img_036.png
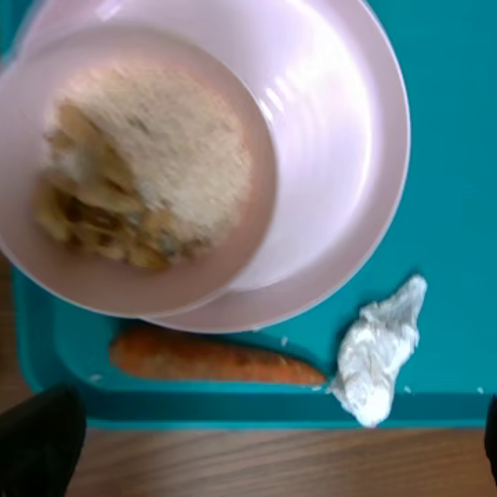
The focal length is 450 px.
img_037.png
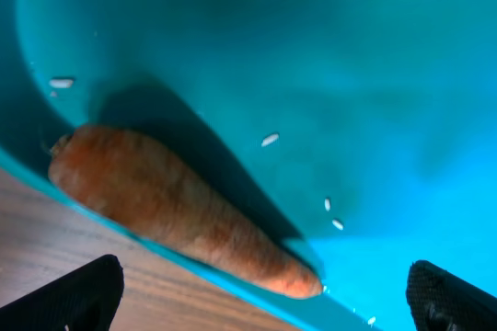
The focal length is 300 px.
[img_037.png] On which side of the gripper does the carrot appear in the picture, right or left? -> left
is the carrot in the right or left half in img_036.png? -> left
